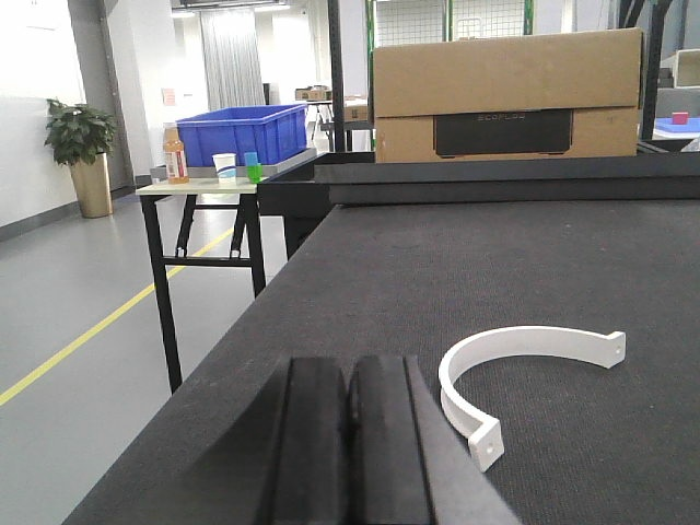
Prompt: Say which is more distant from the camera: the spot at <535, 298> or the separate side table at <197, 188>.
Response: the separate side table at <197, 188>

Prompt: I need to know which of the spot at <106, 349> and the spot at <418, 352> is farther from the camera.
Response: the spot at <106, 349>

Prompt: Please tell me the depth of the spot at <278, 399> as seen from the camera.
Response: about 9.5 centimeters

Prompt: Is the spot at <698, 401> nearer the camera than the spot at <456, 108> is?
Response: yes

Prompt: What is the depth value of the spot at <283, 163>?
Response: about 199.1 centimeters

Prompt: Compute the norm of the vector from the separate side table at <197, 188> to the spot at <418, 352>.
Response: about 139.2 centimeters

